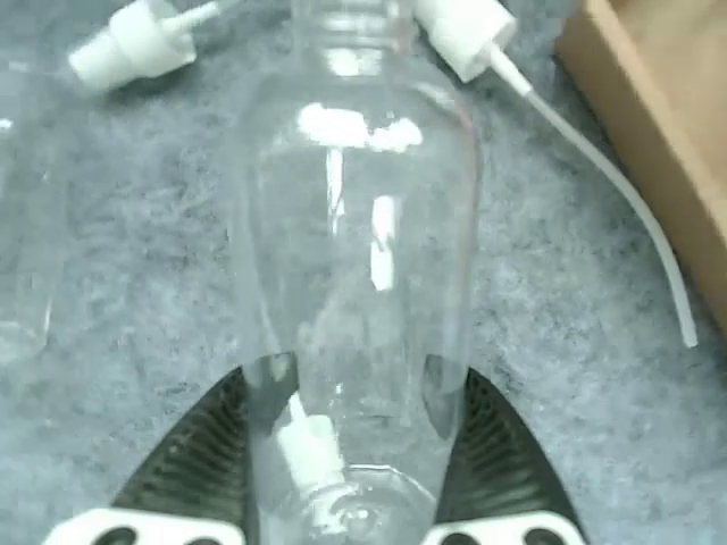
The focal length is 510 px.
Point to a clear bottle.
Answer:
(358, 203)

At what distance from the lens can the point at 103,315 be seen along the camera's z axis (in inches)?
8.19

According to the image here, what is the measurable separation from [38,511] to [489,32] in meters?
0.26

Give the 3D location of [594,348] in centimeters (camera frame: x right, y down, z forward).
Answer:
(7.7, 2.7, 18.2)

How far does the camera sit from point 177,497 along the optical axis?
0.296 feet

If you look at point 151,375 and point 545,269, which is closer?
point 545,269

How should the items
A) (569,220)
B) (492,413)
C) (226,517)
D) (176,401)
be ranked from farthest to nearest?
(176,401) > (569,220) > (492,413) > (226,517)

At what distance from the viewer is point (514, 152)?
17.7 centimetres

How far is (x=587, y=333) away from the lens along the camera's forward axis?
18.2cm

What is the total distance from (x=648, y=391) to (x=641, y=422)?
0.040ft

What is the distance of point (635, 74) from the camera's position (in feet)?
0.43

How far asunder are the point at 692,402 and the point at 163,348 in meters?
0.20

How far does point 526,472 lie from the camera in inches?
4.01

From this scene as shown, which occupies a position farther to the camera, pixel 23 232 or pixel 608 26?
pixel 23 232

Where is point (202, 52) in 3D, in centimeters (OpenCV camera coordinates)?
(-6.4, -8.1, 18.9)

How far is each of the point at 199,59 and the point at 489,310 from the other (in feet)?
0.46

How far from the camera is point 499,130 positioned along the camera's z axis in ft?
0.58

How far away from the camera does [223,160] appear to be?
19.3 centimetres
